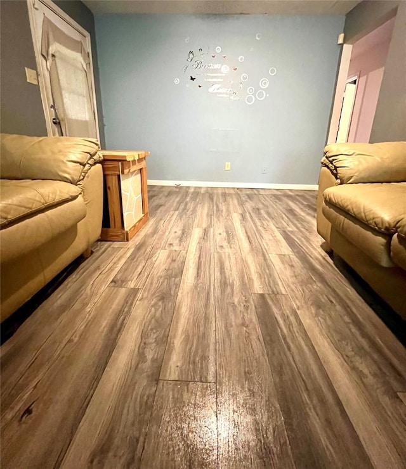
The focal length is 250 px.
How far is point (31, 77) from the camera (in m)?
2.266
